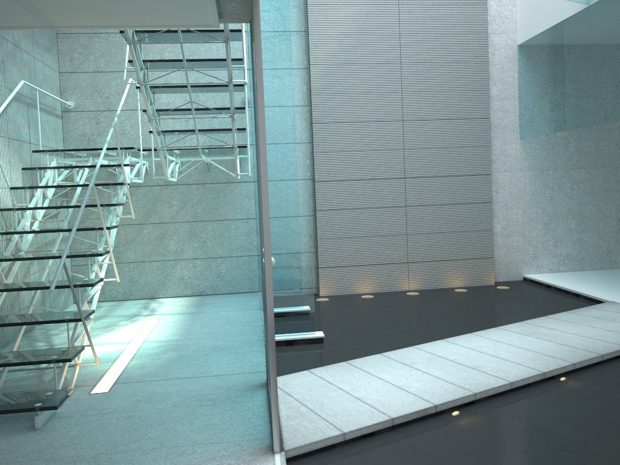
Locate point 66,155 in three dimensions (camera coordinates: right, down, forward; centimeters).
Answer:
(-226, -54, 499)

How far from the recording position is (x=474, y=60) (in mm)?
5904

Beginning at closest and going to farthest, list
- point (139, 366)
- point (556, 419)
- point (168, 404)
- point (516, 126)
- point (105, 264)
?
1. point (556, 419)
2. point (168, 404)
3. point (139, 366)
4. point (105, 264)
5. point (516, 126)

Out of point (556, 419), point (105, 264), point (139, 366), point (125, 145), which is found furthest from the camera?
point (125, 145)

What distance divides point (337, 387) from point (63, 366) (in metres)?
1.52

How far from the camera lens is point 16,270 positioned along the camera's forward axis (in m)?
3.84

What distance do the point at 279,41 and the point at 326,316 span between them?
2421 millimetres

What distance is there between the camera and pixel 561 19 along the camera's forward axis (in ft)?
17.3

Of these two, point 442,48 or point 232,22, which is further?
point 442,48

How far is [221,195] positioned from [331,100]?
5.12 feet

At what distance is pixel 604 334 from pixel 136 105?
15.7 ft

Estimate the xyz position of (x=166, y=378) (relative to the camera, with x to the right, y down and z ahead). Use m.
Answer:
(-0.86, 0.99, 3.22)

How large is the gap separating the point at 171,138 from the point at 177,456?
403cm

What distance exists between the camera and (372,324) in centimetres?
453

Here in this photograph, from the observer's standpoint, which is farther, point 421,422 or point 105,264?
point 105,264

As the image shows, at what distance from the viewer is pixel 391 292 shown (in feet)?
19.3

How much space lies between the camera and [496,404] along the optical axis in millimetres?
2780

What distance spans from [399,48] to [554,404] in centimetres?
412

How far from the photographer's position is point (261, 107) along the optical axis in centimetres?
218

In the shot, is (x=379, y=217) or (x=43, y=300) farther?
(x=379, y=217)

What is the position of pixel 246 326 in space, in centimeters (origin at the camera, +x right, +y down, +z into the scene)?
(-53, 92, 442)

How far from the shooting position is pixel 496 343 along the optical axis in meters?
3.63

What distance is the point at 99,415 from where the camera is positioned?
272 cm
